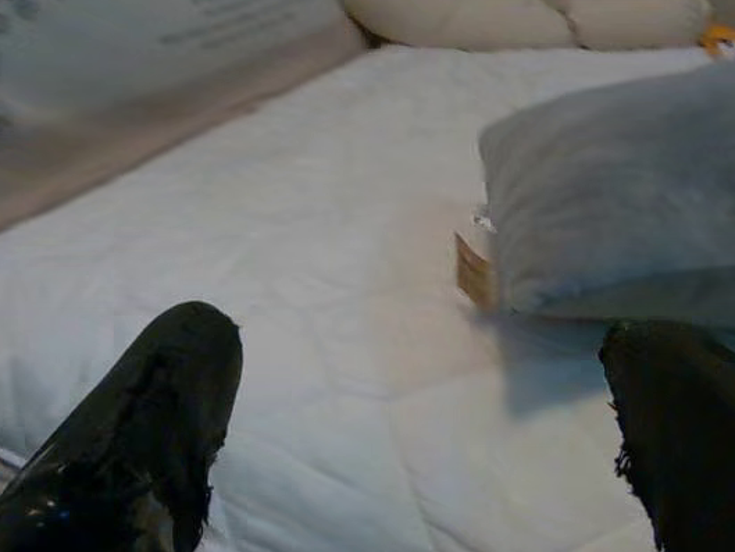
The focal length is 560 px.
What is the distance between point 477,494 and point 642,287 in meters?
0.143

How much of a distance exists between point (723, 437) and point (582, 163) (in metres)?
0.269

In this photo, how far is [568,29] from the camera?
3.761 feet

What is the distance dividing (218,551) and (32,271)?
0.333 meters

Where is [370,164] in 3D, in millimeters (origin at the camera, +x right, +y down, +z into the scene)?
(3, -133, 680)

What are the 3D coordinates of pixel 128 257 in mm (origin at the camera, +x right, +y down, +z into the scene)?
(-220, -16, 524)

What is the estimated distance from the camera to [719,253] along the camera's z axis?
0.285 meters

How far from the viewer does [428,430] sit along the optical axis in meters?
0.336

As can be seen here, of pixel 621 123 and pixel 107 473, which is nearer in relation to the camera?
pixel 107 473

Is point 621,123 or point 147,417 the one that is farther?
point 621,123

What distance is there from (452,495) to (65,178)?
0.581m

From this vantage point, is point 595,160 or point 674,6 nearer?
point 595,160

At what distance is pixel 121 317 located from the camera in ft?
1.468

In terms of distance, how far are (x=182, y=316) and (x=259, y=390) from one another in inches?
11.57

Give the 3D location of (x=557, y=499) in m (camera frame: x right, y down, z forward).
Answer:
(0.101, 0.119, 0.294)

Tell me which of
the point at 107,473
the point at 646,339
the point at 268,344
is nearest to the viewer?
the point at 107,473

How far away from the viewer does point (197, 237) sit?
549 millimetres

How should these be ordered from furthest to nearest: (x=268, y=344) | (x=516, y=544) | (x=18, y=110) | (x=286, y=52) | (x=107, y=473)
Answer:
(x=286, y=52) > (x=18, y=110) > (x=268, y=344) > (x=516, y=544) > (x=107, y=473)

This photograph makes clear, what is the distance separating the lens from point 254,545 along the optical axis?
0.317 metres

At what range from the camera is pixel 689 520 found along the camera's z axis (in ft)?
0.246

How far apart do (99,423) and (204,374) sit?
0.020 metres

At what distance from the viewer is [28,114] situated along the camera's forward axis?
628mm

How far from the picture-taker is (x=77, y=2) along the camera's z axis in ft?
2.206
